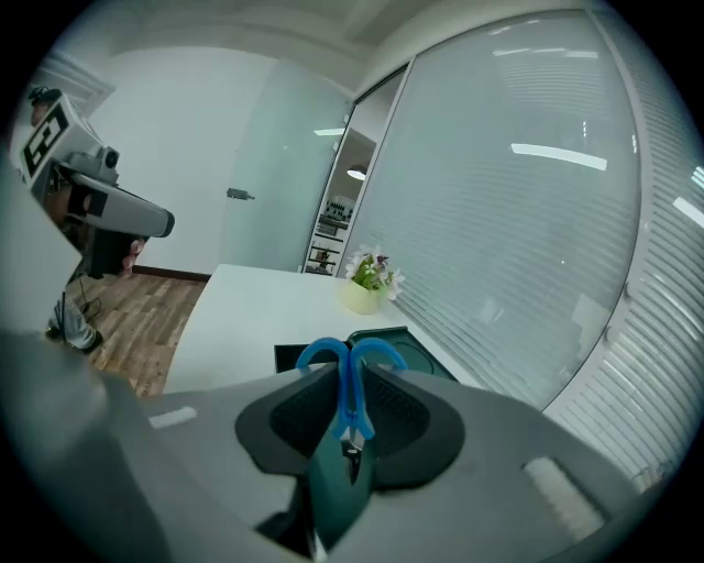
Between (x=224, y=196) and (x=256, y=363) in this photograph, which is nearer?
(x=256, y=363)

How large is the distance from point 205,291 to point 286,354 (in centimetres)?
29.0

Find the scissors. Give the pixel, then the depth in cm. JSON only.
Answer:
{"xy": [350, 368], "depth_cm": 10.9}

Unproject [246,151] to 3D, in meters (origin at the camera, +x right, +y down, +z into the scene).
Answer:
(-0.893, -1.102, 1.052)

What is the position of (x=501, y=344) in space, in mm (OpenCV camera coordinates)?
(387, 166, 330)

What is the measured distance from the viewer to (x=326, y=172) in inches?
62.24

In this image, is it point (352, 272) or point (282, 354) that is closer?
point (282, 354)

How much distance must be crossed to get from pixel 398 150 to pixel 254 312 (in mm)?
963

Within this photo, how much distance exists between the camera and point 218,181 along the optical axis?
1038 millimetres

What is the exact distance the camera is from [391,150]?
76.9 centimetres

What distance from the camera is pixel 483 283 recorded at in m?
0.393

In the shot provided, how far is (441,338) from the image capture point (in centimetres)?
48.3

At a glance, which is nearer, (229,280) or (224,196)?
(229,280)

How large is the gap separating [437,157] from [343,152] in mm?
1748

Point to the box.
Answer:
(386, 339)

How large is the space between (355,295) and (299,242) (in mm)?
1477

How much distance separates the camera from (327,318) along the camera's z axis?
0.429m

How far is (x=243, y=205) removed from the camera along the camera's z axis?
124.5 cm

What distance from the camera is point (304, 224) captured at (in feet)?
5.604
